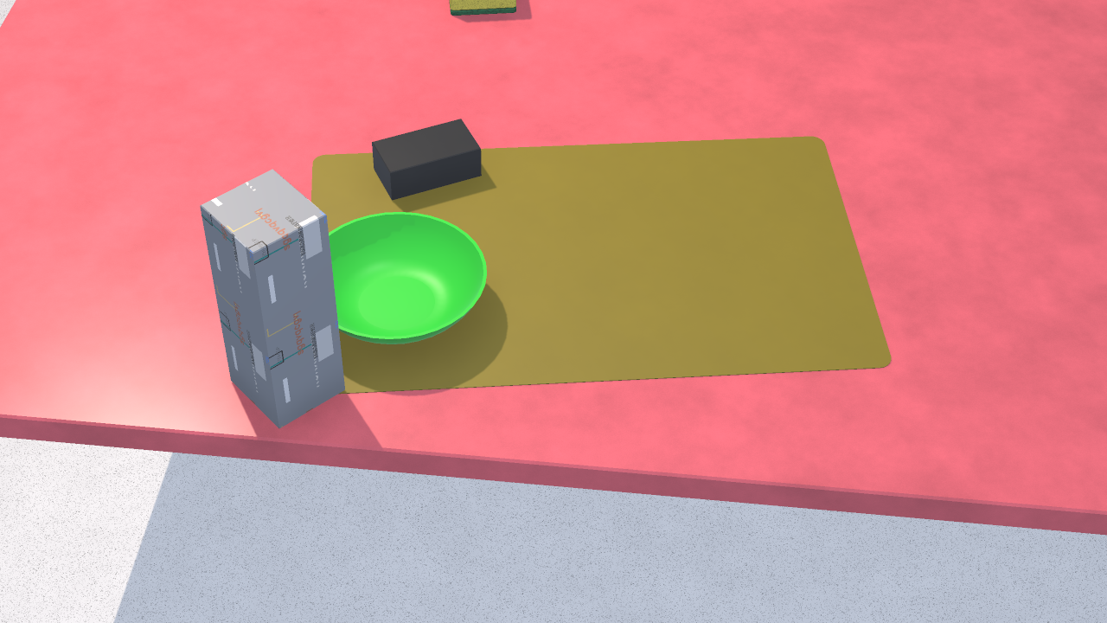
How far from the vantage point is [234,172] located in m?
1.583

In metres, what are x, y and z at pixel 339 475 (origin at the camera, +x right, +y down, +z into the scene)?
(-0.284, 0.217, 2.185)

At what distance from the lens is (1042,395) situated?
139.4cm

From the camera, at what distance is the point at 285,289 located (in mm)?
1261

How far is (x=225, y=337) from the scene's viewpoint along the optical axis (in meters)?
1.349

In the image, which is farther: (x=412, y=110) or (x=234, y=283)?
(x=412, y=110)

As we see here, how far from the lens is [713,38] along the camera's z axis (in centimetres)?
175.2

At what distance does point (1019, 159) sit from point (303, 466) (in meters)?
1.041

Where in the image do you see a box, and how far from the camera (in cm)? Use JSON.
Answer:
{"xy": [426, 158], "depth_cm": 154.7}

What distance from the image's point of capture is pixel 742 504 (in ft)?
7.095

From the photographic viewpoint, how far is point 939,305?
1.470 m

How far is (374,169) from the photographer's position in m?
1.584

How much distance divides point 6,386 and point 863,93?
0.881 metres

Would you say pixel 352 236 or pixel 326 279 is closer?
pixel 326 279

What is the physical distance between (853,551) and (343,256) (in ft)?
3.045

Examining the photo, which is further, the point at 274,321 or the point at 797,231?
the point at 797,231

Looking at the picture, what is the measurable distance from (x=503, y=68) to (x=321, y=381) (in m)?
0.489

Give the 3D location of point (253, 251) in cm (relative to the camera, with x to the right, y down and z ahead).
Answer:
(-22.1, -4.4, 121.5)
